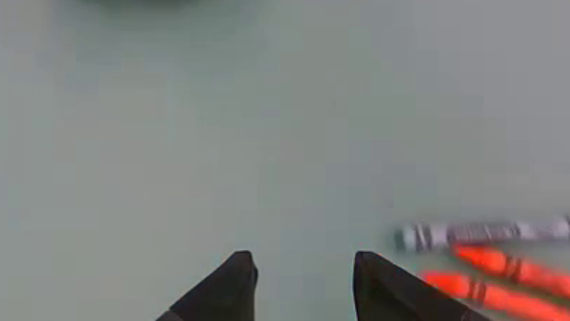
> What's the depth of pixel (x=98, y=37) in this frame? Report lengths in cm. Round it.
Around 20 centimetres.
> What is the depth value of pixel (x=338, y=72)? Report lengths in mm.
Roughly 198 millimetres.
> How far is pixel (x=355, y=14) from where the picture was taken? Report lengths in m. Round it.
Depth: 0.21 metres.
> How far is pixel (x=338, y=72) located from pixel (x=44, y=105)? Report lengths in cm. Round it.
Around 12 centimetres, point to point.
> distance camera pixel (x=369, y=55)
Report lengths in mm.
The camera is 202 millimetres from pixel (x=369, y=55).
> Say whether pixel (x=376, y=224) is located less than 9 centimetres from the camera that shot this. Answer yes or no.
no
